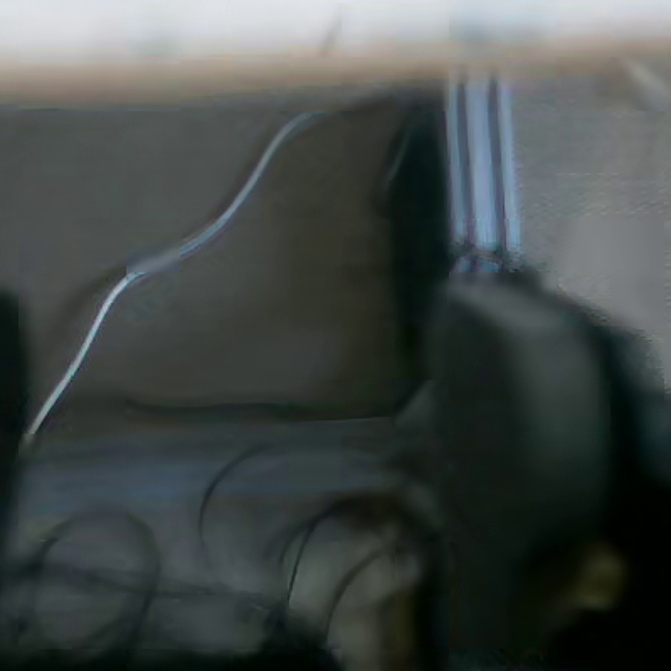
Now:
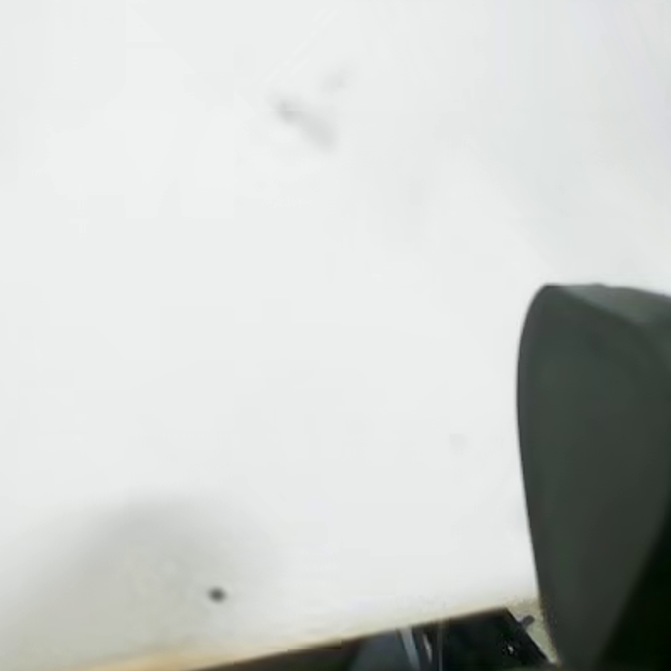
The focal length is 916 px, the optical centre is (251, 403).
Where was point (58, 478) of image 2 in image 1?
out of view
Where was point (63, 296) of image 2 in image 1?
out of view
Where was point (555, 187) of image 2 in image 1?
out of view
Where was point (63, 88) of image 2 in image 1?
out of view
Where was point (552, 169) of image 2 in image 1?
out of view
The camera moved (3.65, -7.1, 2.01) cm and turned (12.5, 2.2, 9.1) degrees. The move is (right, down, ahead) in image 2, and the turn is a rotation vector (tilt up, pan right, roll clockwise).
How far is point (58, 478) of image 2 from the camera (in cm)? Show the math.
In image 1: out of view, so can't triangulate
Depth by eye: about 16.4 cm
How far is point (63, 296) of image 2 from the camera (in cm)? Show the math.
In image 1: out of view, so can't triangulate
Depth by eye: about 17.2 cm
